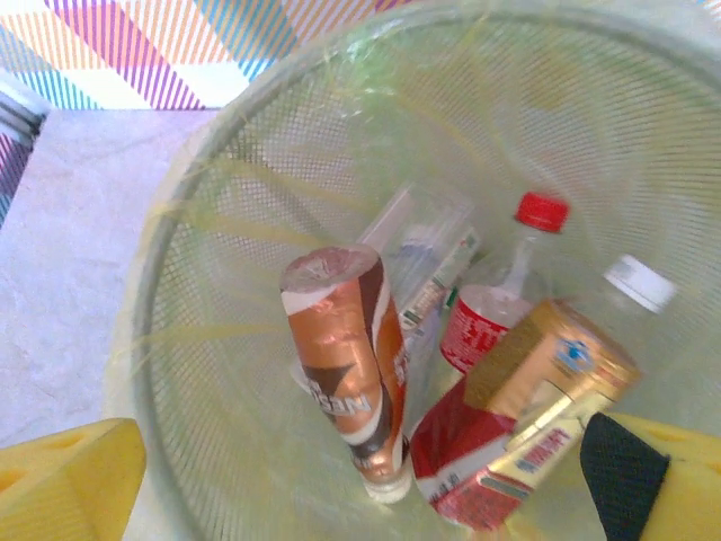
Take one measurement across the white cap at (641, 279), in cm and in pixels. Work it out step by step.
Physical size ≈ 1.7 cm
Endpoints: (631, 297), (649, 268)
Size in pixels = √((649 - 631)² + (297 - 268)²) = 34 px
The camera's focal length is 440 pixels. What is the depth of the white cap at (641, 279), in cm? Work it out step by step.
Distance from the camera = focal length × physical size / size in pixels = 440 × 1.7 / 34 = 22.0 cm
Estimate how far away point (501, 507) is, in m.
0.255
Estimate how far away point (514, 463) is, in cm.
24.3
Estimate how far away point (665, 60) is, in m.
0.169
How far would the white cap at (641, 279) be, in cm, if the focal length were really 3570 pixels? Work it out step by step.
Distance from the camera = focal length × physical size / size in pixels = 3570 × 1.7 / 34 = 178.5 cm
